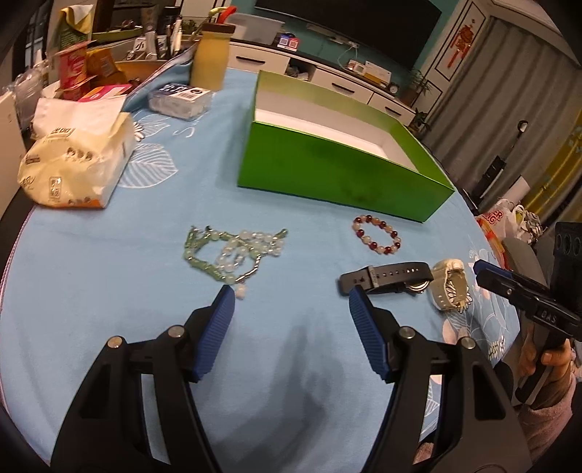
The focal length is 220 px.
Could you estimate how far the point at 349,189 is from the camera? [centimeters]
about 23.3 centimeters
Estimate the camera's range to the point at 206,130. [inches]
about 10.1 inches
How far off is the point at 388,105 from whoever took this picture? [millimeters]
about 1827 millimeters
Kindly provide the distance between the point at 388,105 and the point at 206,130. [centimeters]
about 221.2 centimeters
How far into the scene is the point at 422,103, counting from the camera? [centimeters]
about 204.8 centimeters
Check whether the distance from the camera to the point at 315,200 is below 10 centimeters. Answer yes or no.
no
